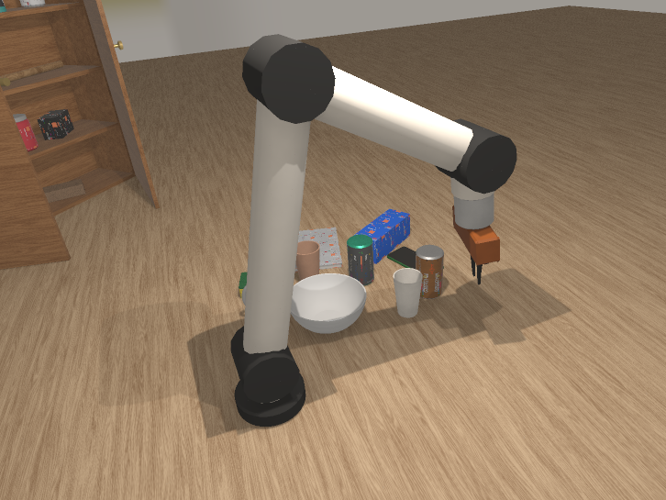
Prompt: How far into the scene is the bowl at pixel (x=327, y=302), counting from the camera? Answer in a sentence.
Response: From the lens, the bowl at pixel (x=327, y=302) is about 47.7 in away.

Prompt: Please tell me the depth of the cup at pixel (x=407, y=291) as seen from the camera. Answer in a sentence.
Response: The picture puts the cup at pixel (x=407, y=291) at a depth of 43.6 in.

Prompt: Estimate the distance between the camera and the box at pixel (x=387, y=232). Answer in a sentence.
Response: As far as I can tell, the box at pixel (x=387, y=232) is 53.9 in from the camera.

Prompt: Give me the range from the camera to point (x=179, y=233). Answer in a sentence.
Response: The camera sees point (x=179, y=233) at a depth of 63.5 in.

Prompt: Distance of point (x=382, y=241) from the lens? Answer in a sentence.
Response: The camera is separated from point (x=382, y=241) by 53.4 in.

